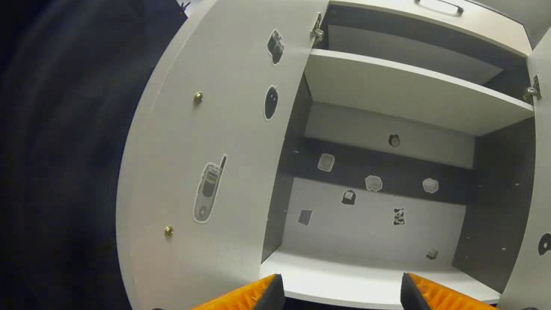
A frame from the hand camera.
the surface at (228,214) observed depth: 22cm
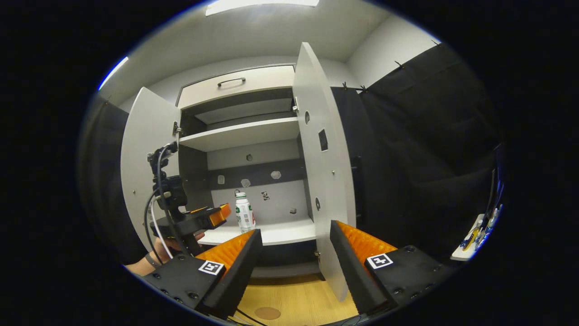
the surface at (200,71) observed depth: 101cm
